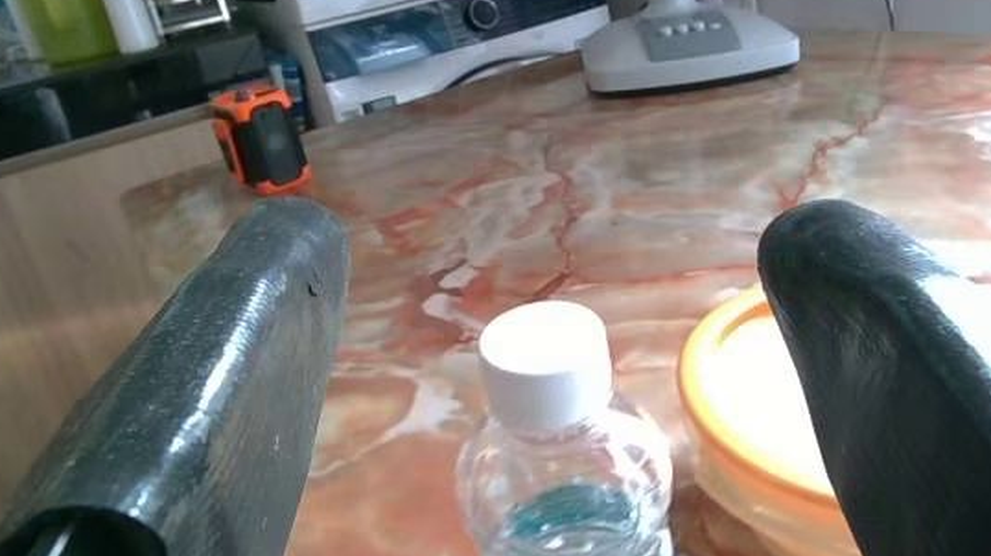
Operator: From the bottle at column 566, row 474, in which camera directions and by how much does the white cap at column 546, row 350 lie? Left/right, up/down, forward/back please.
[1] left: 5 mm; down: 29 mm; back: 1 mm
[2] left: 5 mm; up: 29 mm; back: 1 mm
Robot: [2] left: 5 mm; up: 29 mm; back: 1 mm
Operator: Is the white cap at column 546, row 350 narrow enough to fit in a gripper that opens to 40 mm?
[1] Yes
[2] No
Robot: [1] Yes
